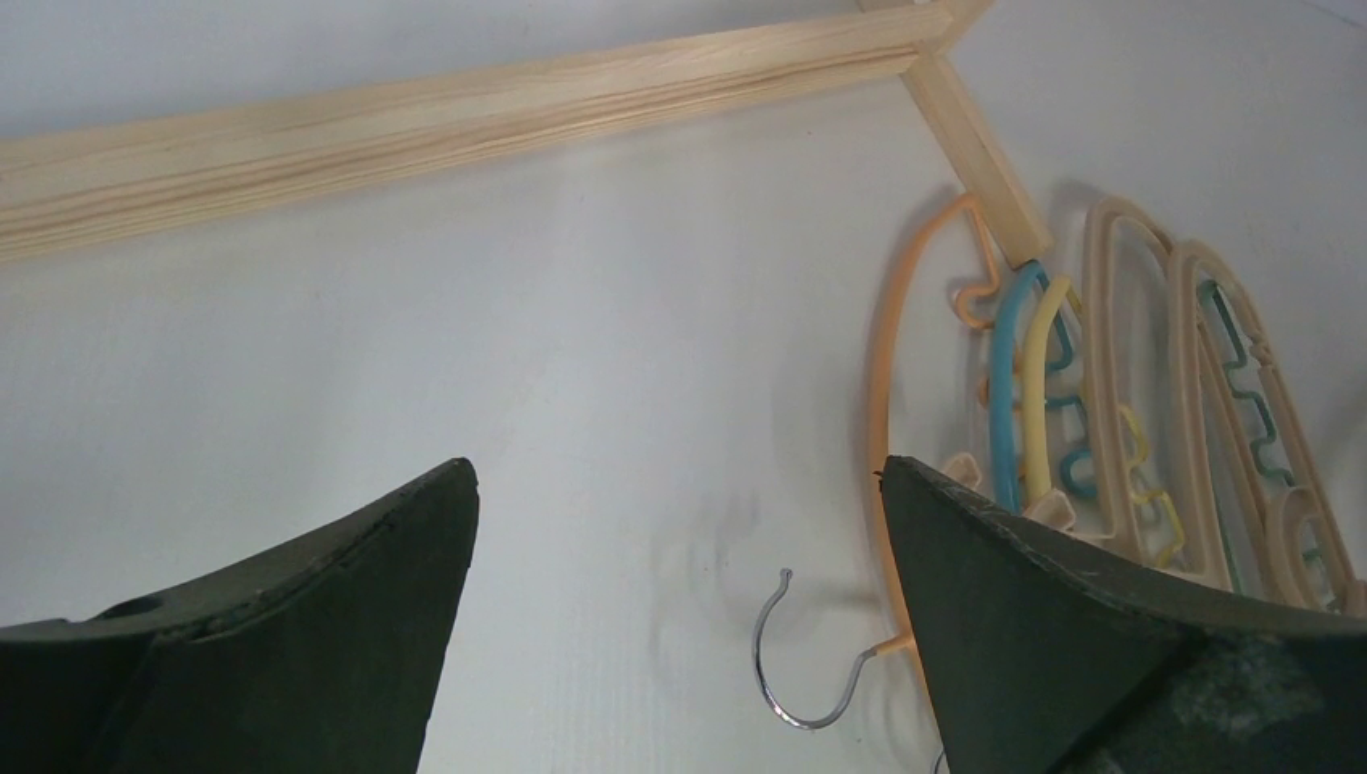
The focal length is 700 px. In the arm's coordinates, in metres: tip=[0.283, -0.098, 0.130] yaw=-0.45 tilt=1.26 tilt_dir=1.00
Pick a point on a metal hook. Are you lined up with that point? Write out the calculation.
Metal hook: at (790, 718)
Going straight down, the gripper lands at: (564, 546)
Error right in the picture ≈ 0.091 m
Error up in the picture ≈ -0.063 m
Picture right, in the arm's axes = (cos(yaw), sin(yaw)) = (cos(-0.45), sin(-0.45)) = (0.900, -0.435)
Picture up, in the arm's axes = (-sin(yaw), cos(yaw)) = (0.435, 0.900)
Move = error right · picture right + error up · picture up = 0.091 · (0.900, -0.435) + (-0.063) · (0.435, 0.900) = (0.054, -0.096) m
Goal = tip + move = (0.283, -0.098) + (0.054, -0.096) = (0.337, -0.194) m
Distance to move = √(0.054² + (-0.096)²) = 0.110 m
Lined up (within 0.02 m)? 0.110 ≥ 0.02, so no
